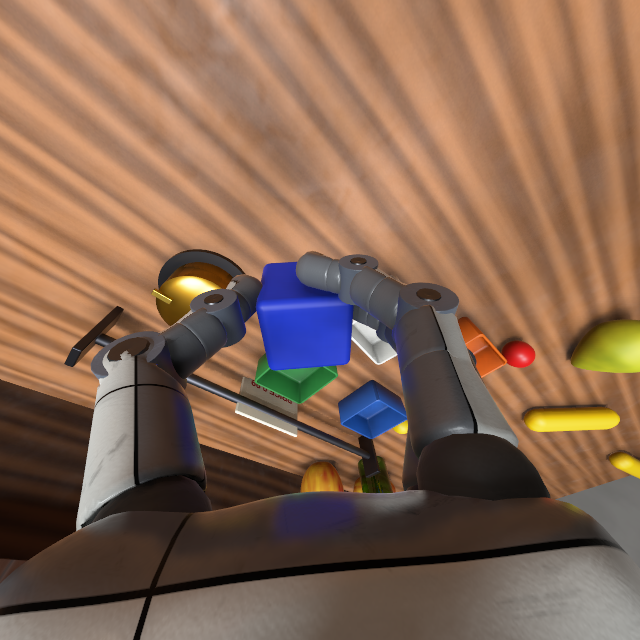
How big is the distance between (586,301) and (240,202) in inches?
21.99

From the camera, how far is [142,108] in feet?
0.78

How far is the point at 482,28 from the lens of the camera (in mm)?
222

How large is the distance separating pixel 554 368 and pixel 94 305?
0.83 meters

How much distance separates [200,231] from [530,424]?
0.78 m

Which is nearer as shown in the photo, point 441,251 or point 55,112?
point 55,112

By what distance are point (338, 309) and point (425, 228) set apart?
0.893ft

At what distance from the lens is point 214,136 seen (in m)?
0.25

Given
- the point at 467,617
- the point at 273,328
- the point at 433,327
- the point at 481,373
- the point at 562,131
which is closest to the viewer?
the point at 467,617

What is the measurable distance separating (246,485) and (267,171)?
3.070 feet

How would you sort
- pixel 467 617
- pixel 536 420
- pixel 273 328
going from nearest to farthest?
1. pixel 467 617
2. pixel 273 328
3. pixel 536 420

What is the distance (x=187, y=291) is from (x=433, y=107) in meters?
0.33

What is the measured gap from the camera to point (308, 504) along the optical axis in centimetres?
3.5

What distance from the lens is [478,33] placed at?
224 mm

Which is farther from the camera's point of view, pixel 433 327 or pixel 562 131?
pixel 562 131

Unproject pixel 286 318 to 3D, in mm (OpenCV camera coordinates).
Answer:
(-15, -1, 113)

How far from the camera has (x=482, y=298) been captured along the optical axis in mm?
397

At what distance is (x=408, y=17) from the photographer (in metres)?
0.21

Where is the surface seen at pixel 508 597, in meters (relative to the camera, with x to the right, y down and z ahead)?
(0.018, 0.026, 0.024)

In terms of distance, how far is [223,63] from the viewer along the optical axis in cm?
22.4

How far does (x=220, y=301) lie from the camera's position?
0.327 ft

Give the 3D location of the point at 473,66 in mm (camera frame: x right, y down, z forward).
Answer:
(145, -240, 237)

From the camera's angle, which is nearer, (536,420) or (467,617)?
(467,617)
